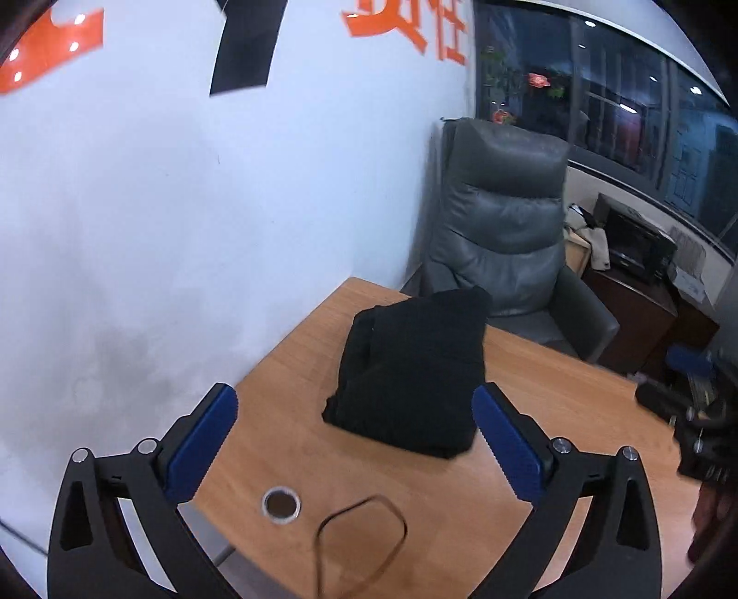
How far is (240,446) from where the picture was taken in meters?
0.462

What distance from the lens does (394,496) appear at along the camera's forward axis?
38.4 centimetres

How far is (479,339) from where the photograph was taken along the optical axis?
52.9 cm

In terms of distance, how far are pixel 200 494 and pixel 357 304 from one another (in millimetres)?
587

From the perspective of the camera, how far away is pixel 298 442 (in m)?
0.472

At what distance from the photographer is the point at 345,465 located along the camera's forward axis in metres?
0.434

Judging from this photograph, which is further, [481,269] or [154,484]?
[481,269]

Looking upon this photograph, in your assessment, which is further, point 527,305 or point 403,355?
point 527,305

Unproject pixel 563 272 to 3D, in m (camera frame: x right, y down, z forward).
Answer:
(0.891, -0.138, 0.982)

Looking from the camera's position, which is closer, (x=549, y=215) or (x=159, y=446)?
(x=159, y=446)

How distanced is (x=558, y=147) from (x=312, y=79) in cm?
93.3

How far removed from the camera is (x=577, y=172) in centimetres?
115.0

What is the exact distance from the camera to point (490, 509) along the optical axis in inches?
13.20

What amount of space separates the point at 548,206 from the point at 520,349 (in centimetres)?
68.9

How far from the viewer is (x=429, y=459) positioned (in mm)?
430

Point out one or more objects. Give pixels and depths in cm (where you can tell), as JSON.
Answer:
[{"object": "wooden table", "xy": [554, 415], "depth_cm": 44.1}, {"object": "round cable port", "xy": [281, 504]}, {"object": "grey leather armchair", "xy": [502, 239], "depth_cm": 95.9}, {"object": "black fleece garment", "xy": [410, 373], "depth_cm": 44.6}]

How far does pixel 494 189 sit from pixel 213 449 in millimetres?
1077

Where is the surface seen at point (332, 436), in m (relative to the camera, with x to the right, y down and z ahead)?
(-0.045, 0.243, 0.481)
